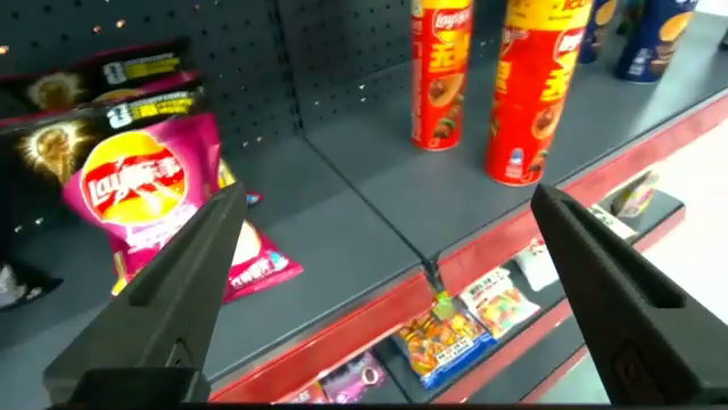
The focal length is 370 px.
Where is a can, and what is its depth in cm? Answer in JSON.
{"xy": [542, 38], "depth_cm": 32.1}
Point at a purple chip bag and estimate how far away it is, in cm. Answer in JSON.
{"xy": [360, 375], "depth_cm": 66.6}
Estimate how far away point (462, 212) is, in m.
0.401
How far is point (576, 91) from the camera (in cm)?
57.1
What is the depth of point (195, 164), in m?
0.332
